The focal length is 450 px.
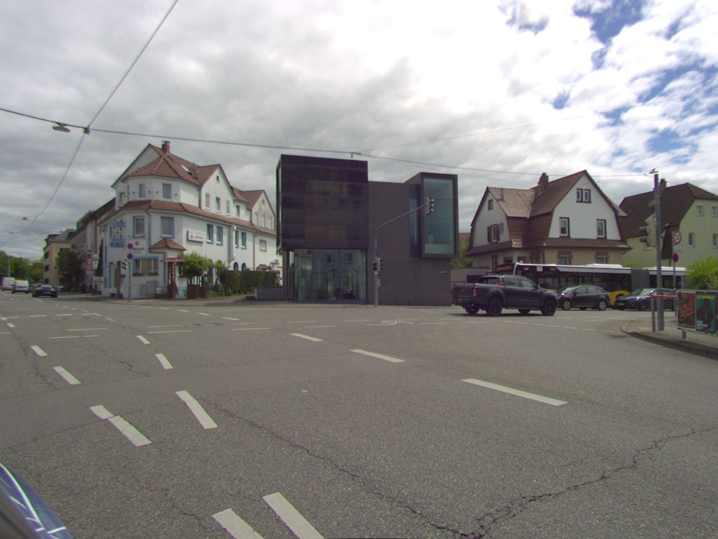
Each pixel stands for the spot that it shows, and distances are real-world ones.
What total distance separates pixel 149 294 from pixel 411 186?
22859mm

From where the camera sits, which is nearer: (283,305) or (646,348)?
(646,348)

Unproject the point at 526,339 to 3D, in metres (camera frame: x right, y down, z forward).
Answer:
(4.42, 1.79, 11.64)

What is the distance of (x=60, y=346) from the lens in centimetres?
953

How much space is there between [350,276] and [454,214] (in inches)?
1213

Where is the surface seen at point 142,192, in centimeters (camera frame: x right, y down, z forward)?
(-1855, -640, 3914)

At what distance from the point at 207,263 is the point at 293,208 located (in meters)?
13.9

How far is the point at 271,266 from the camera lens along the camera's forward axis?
55862mm

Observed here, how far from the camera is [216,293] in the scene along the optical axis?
3821 centimetres

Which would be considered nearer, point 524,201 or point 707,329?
point 707,329

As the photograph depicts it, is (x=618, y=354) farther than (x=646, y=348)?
No

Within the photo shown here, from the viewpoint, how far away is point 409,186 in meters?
33.3

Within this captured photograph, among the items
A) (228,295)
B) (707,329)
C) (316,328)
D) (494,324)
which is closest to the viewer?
(707,329)

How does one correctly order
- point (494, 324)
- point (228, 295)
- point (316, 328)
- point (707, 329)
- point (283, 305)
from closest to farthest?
1. point (707, 329)
2. point (316, 328)
3. point (494, 324)
4. point (283, 305)
5. point (228, 295)

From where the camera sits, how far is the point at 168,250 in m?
37.5

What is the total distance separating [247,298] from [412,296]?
17.5 meters

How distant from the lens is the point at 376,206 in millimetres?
32460

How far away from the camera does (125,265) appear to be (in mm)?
38488

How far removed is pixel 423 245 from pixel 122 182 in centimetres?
2685

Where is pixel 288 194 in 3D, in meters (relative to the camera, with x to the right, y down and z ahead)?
(-4.74, -4.90, 30.32)

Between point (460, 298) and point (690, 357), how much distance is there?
10393mm

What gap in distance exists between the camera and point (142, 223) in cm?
3816

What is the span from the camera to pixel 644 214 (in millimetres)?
44588
